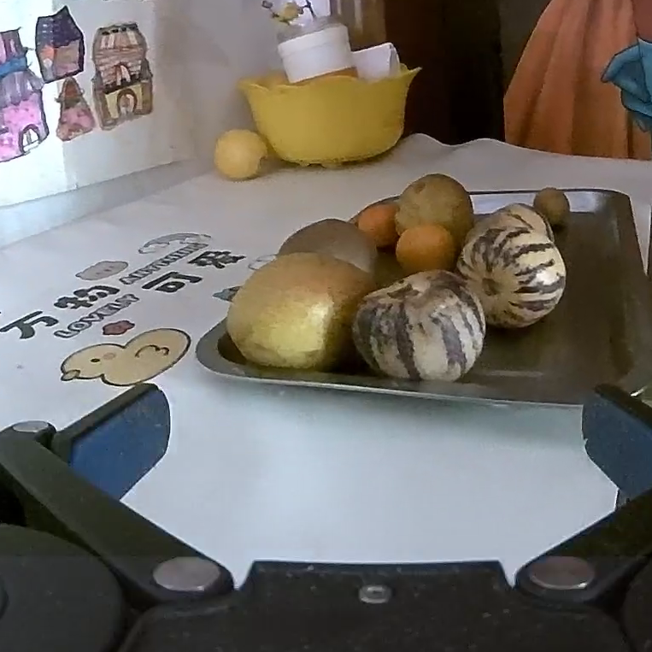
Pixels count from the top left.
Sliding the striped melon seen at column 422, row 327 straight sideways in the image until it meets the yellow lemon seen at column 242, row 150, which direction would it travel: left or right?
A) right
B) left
B)

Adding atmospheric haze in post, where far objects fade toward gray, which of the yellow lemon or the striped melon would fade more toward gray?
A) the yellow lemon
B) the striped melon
A)

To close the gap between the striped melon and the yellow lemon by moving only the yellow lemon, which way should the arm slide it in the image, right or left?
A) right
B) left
A)

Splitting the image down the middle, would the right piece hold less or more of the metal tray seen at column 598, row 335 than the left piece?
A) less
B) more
B)

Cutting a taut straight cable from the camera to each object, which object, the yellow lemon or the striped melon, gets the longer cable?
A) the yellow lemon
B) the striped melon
A)

